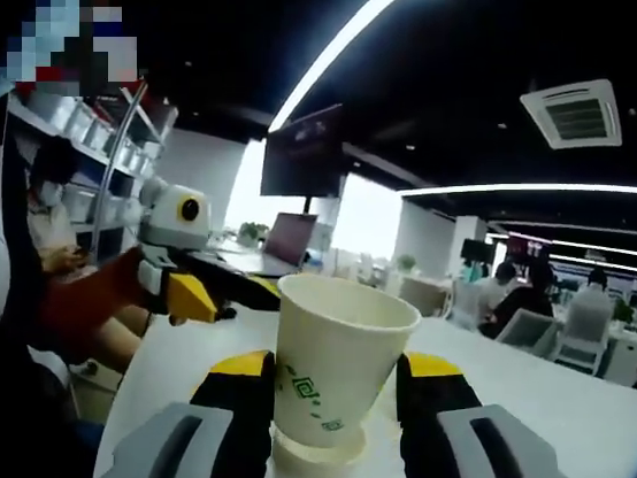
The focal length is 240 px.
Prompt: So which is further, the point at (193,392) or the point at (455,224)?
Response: The point at (455,224).

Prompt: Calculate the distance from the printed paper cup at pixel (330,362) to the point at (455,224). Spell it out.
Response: Seven hundred ninety-three centimetres.

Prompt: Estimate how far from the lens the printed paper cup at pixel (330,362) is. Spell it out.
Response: Nine centimetres.

